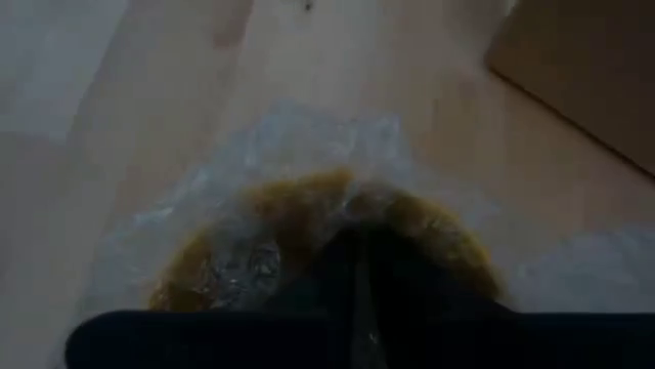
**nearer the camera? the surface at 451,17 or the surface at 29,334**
the surface at 29,334

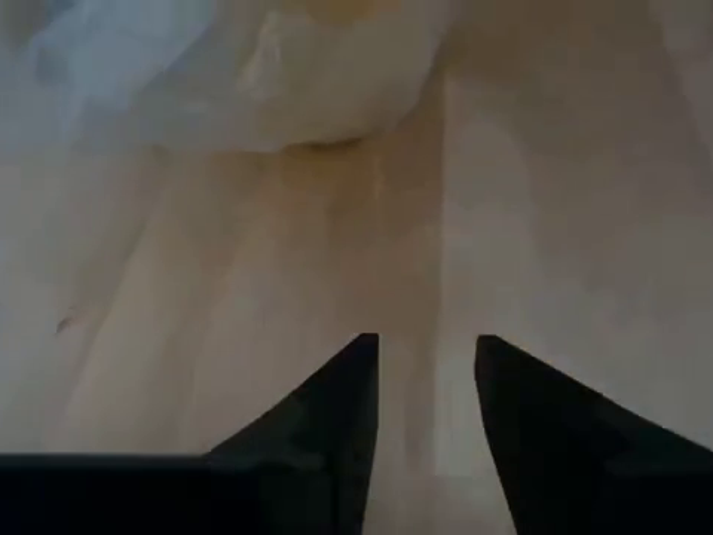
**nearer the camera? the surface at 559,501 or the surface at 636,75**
the surface at 559,501

